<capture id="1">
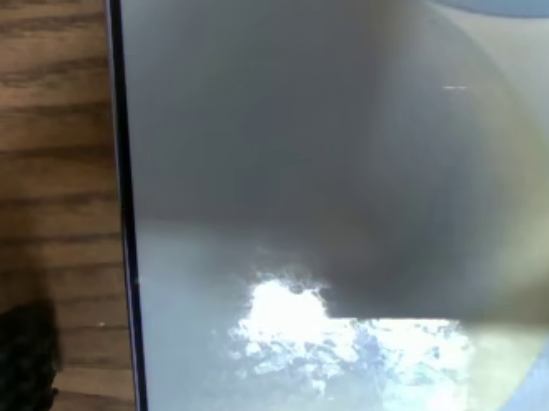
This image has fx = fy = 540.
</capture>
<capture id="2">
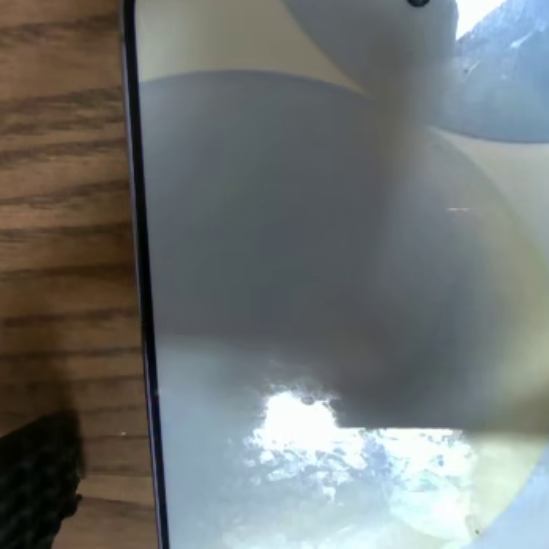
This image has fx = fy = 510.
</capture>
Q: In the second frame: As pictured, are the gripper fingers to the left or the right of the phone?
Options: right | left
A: left
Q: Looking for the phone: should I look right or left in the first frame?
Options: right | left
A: right
